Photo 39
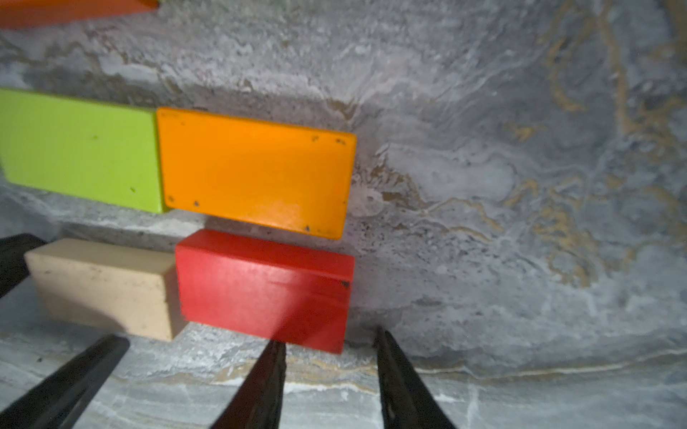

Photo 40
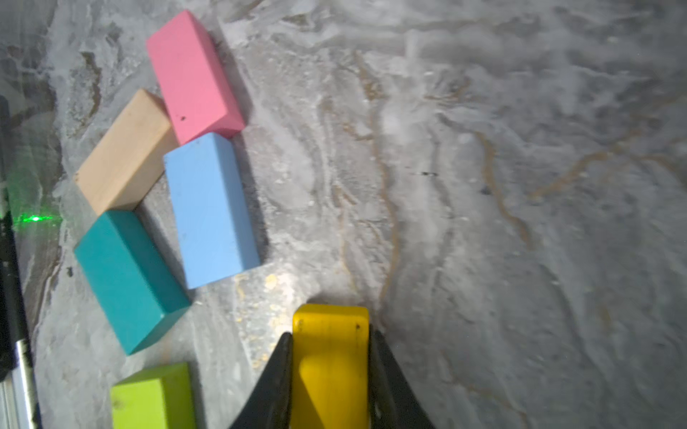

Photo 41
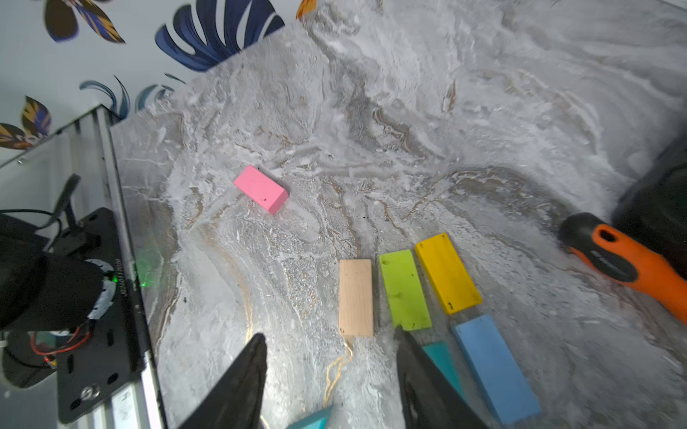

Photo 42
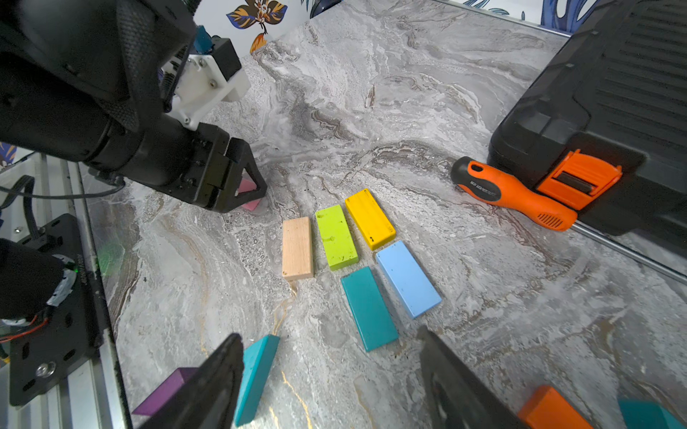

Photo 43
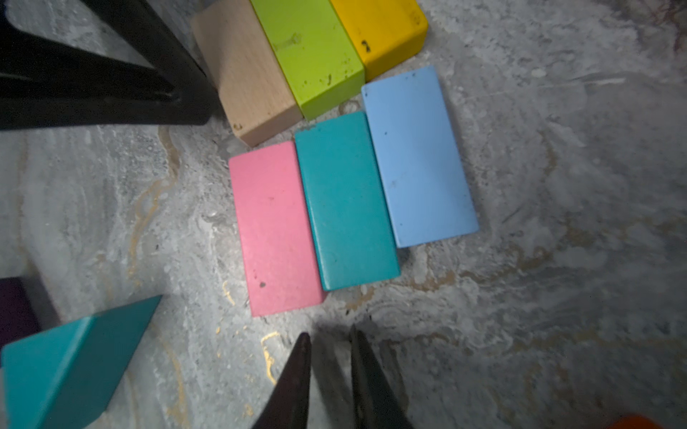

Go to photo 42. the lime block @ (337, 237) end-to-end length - 0.062 m
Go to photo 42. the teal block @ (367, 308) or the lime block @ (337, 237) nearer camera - The teal block
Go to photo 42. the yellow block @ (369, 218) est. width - 0.031 m
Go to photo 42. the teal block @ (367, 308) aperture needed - 0.029 m
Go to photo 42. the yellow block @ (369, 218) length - 0.062 m
